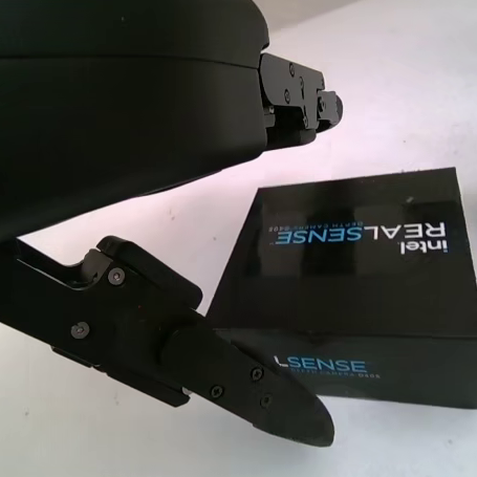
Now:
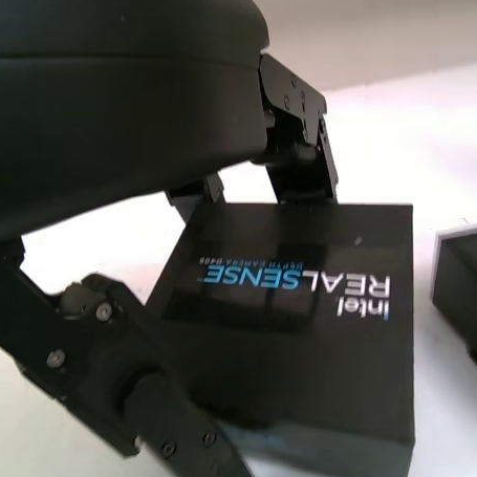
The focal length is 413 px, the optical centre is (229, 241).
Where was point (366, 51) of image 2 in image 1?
out of view
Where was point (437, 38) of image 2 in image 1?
out of view
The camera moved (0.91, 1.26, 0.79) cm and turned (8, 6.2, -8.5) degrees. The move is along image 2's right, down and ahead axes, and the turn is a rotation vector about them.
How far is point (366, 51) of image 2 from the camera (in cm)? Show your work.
In image 1: out of view, so can't triangulate
Depth ≈ 45.1 cm
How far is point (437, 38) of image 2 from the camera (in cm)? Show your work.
In image 1: out of view, so can't triangulate
Depth ≈ 43.3 cm
